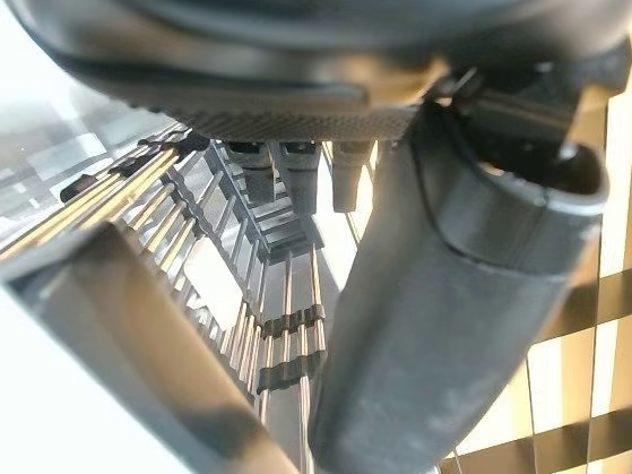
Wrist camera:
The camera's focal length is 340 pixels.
(1) In this picture, how far from the camera is pixel column 268, row 463?
Solution: 11.1 cm
(2) Please tell me the depth of pixel column 336, row 68 as seen from the camera.
Solution: 5.1 cm
(3) For this image, determine the depth of pixel column 183, row 55.
Solution: 5.2 cm
